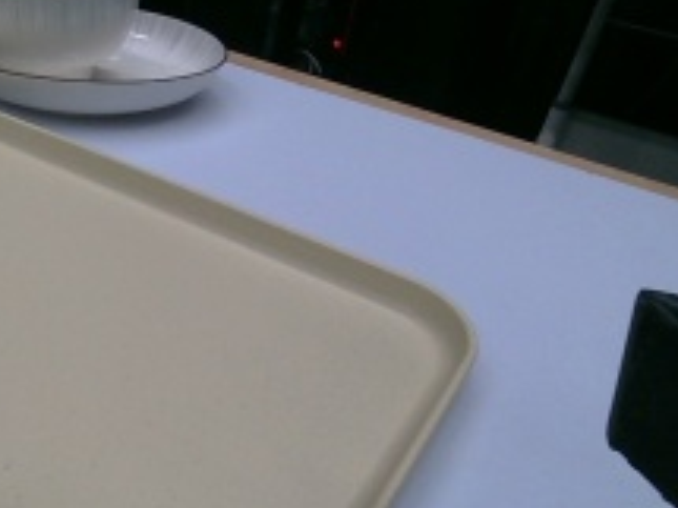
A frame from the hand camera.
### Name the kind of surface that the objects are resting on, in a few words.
A pale tabletop

### What's the depth to the tray at [20, 377]? Tell me briefly.
Around 19.2 centimeters.

### Farther one, pixel [257, 282] or pixel [263, 449]? Tell me briefly.
It would be pixel [257, 282].

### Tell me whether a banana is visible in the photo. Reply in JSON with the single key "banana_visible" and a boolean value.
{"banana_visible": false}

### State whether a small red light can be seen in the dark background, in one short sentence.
Yes, a small red light is visible in the dark background.

### What distance is there between the tray at [20, 377] and pixel [345, 392]? Tell me briefly.
Roughly 10.0 centimeters in a straight line.

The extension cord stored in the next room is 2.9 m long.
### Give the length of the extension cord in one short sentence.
The extension cord is 2.9 m long.

